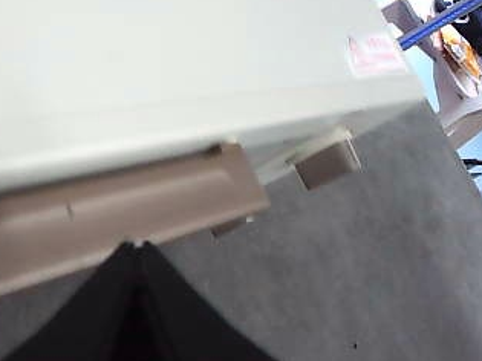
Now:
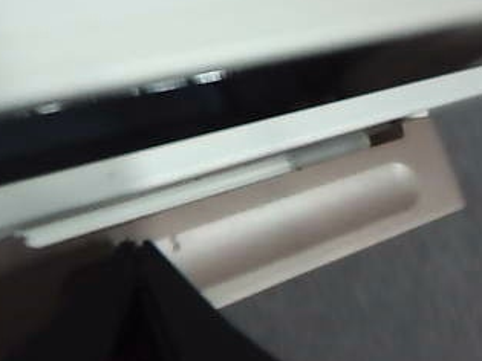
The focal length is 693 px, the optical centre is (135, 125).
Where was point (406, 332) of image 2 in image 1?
out of view
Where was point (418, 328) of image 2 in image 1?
out of view
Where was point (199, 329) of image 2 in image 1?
on the gripper
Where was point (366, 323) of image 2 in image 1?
out of view
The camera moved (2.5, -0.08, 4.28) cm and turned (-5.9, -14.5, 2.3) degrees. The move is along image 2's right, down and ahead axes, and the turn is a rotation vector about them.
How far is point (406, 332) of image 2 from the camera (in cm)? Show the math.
Same point in image 1: out of view, so can't triangulate
Depth ≈ 39.0 cm
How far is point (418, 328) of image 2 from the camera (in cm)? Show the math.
Same point in image 1: out of view, so can't triangulate
Depth ≈ 39.5 cm
